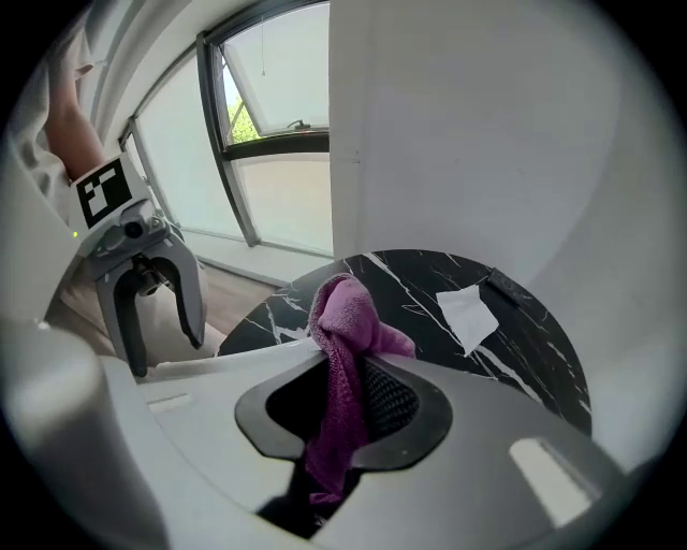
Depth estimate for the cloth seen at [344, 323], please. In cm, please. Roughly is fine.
About 10 cm from the camera.
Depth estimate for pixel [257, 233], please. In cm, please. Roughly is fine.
About 134 cm from the camera.
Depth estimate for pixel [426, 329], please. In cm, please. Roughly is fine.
About 24 cm from the camera.
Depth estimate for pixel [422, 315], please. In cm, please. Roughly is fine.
About 26 cm from the camera.
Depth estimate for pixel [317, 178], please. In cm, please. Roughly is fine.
About 84 cm from the camera.
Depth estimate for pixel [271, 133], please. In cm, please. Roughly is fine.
About 92 cm from the camera.
